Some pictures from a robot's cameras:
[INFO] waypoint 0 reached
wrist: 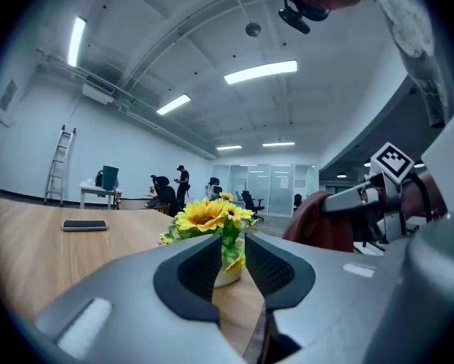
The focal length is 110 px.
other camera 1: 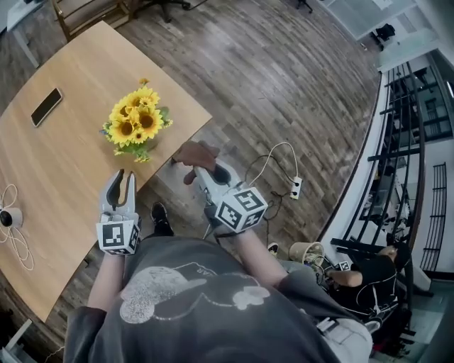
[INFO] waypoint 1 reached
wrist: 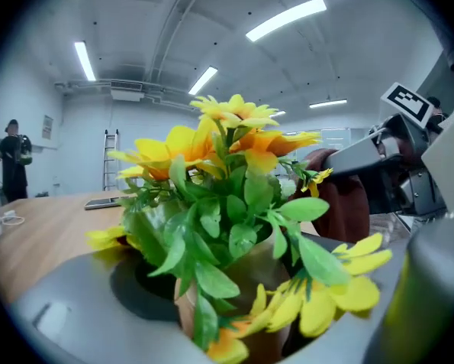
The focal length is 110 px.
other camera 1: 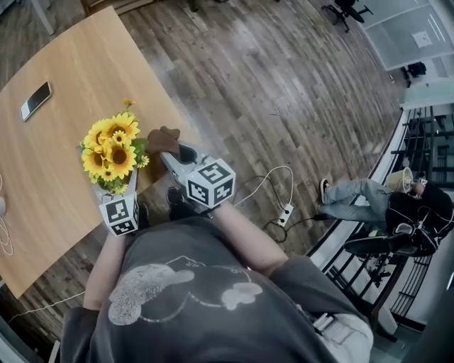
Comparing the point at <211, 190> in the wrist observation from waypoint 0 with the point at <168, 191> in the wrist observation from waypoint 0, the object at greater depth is the point at <211, 190> in the wrist observation from waypoint 0.
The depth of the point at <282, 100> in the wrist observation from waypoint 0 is 2.63 m.
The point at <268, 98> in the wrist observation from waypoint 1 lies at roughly 3.70 m from the camera.
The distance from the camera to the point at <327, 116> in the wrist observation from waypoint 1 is 3.15 m.
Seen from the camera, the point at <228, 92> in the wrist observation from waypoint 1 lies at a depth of 3.53 m.
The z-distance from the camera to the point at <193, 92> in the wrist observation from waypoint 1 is 2.43 m.
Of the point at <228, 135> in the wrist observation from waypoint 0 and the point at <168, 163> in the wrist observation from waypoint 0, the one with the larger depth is the point at <228, 135> in the wrist observation from waypoint 0.
